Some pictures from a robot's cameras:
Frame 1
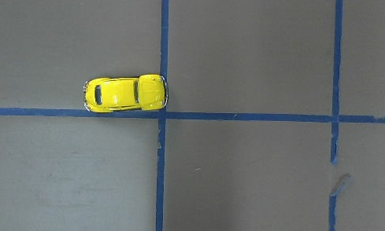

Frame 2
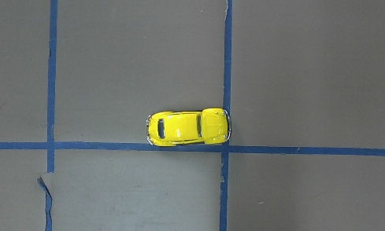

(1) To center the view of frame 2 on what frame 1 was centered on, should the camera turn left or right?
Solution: right
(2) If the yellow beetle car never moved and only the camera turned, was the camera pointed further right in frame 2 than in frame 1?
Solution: no
